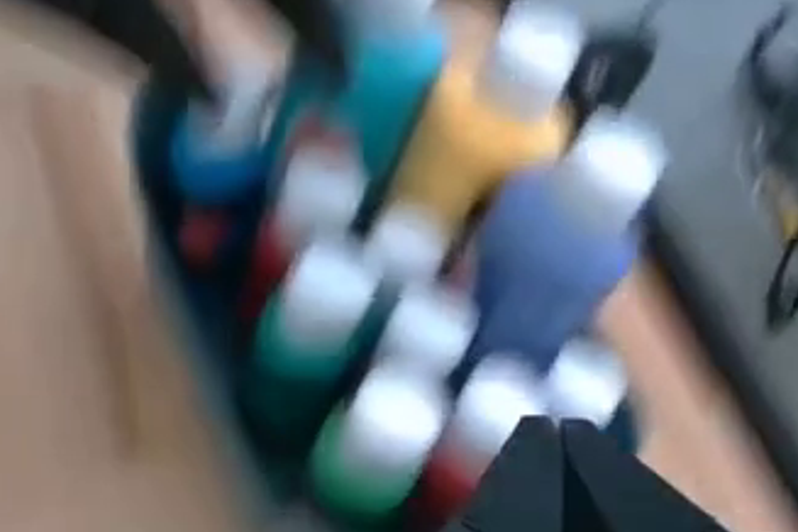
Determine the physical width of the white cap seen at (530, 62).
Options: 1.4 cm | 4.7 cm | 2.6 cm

2.6 cm

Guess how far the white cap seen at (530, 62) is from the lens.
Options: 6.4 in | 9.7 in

9.7 in

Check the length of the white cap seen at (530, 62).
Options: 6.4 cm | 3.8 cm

3.8 cm

